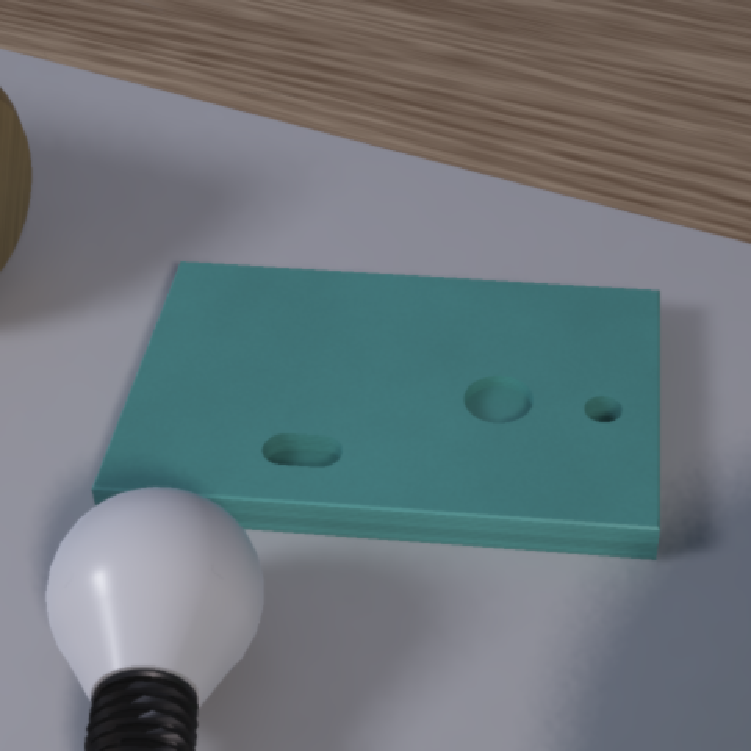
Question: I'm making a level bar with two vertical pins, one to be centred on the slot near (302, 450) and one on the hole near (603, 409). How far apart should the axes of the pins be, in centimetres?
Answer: 6.0 cm

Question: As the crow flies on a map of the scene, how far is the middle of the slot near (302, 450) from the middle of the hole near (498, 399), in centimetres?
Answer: 4.1 cm

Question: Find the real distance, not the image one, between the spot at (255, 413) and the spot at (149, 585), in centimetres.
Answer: 6.8 cm

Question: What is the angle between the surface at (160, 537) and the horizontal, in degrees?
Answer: 15°

